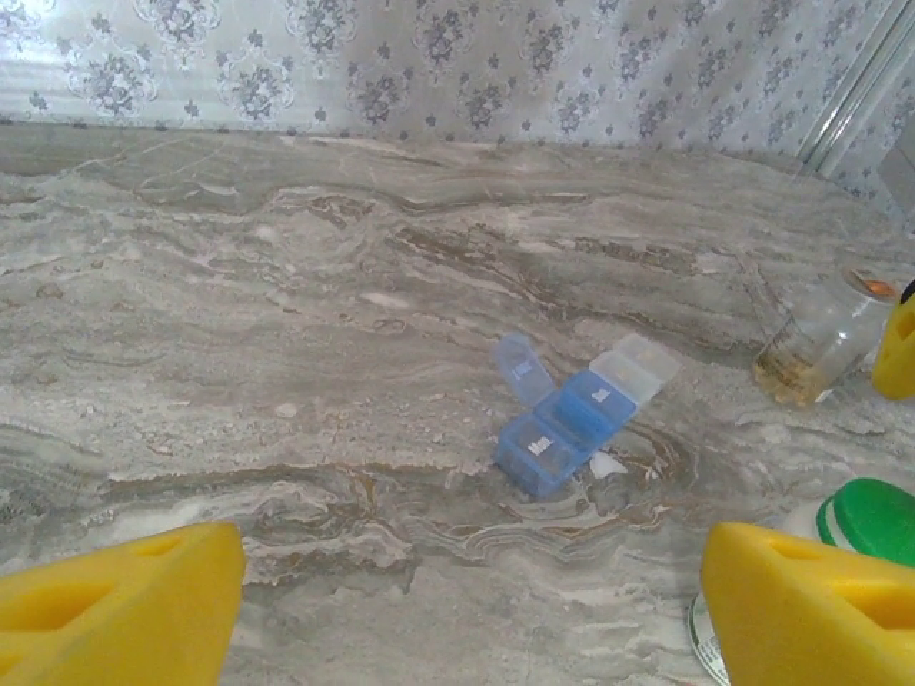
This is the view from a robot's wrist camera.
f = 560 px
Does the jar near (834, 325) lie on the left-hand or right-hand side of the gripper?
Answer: Right
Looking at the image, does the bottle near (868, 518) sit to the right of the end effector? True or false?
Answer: True
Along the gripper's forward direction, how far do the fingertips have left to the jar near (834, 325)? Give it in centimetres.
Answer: 25.0 cm
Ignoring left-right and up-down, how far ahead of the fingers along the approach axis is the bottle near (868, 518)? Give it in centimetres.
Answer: 8.2 cm
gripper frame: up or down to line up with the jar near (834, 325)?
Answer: Down
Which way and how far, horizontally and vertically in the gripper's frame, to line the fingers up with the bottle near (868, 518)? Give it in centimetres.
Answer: 14.0 cm right and 6.7 cm down
